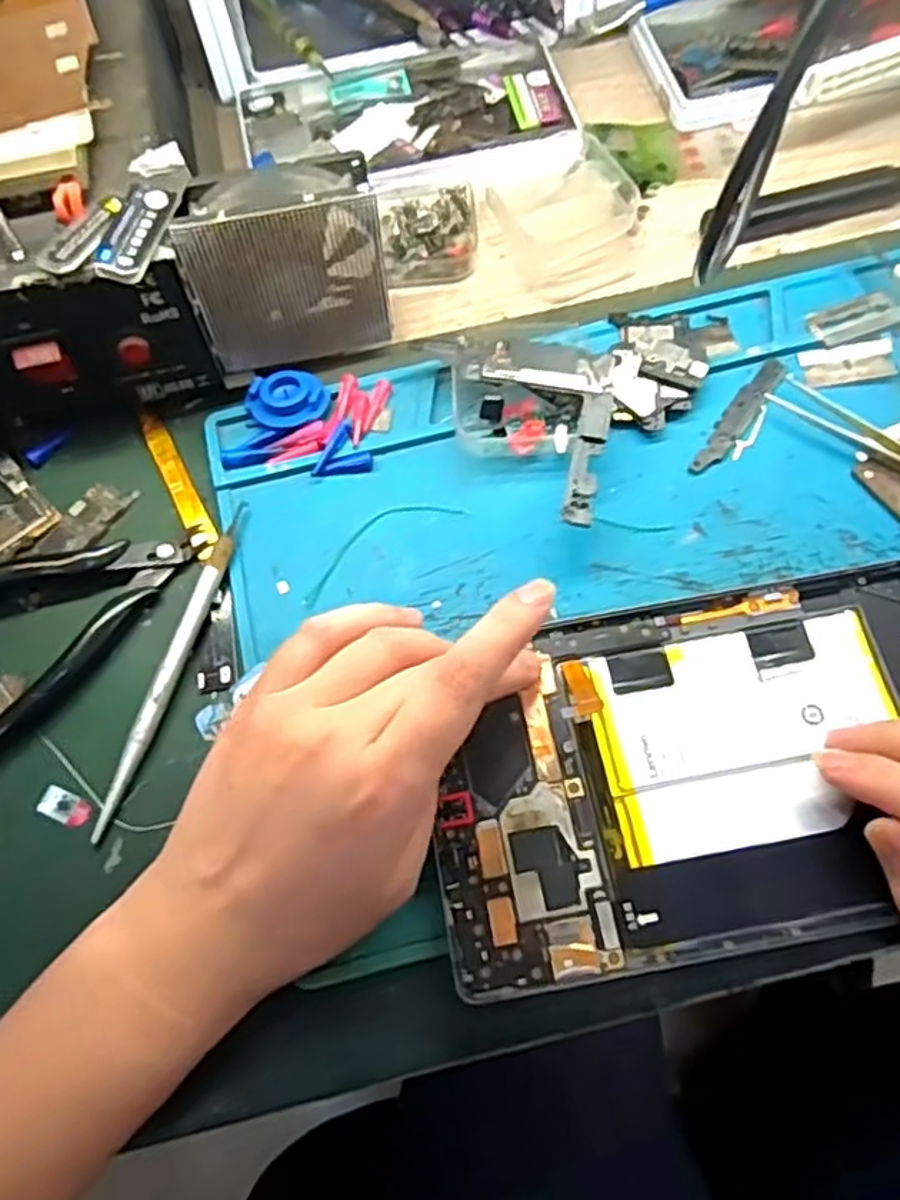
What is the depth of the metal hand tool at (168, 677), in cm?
33.3
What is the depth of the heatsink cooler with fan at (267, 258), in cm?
35.8
